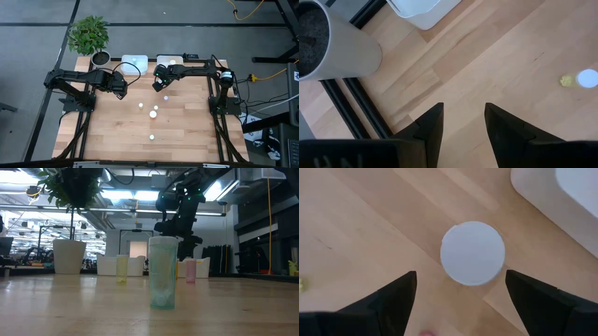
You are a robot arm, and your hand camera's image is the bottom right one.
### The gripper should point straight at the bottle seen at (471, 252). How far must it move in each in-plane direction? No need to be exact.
Right: 1 cm, up: 2 cm.

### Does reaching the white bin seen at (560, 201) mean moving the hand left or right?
Right.

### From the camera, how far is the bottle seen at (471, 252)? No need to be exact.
10 cm.

